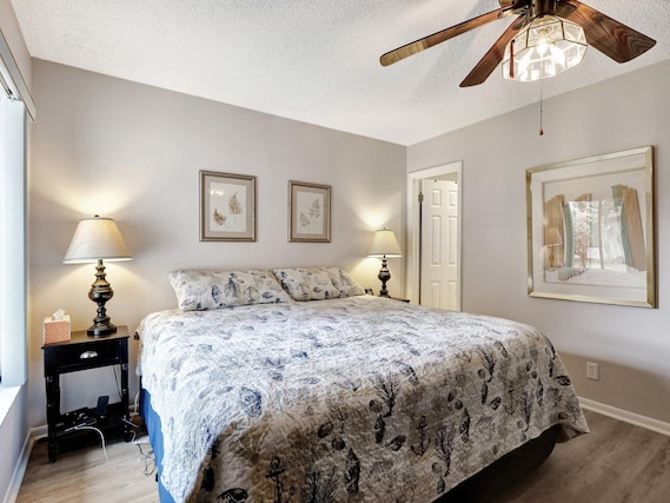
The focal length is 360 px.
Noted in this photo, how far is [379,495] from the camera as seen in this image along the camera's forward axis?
3.72 feet

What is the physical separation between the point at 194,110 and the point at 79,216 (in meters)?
1.16

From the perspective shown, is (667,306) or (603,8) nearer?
(603,8)

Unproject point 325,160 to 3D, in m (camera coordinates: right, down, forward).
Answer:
(-0.09, -0.91, 3.61)

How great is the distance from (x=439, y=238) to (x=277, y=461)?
12.1ft

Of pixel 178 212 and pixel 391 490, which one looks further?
pixel 178 212

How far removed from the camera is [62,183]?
2409mm

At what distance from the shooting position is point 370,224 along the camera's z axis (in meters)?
3.95

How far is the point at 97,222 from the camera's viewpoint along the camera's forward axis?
2.25m

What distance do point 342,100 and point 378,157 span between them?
3.77ft

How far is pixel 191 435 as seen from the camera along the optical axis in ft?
3.30

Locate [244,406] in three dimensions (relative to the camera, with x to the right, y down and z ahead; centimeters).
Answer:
(-25, 43, 100)

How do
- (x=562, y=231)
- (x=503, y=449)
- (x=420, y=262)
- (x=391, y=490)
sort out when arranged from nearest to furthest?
(x=391, y=490) → (x=503, y=449) → (x=562, y=231) → (x=420, y=262)

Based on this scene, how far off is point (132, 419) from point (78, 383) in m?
0.43

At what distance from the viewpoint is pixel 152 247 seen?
2.71 meters

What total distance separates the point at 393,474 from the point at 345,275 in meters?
2.23

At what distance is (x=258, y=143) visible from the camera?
10.5 ft

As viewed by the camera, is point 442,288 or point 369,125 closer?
point 369,125

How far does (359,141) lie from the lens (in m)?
3.86

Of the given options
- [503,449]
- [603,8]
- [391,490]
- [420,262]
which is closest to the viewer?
[391,490]

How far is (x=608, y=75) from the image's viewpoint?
8.34 feet

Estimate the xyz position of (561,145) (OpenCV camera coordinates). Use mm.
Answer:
(1803, -845, 2838)

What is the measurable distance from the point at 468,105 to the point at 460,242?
1.29 m
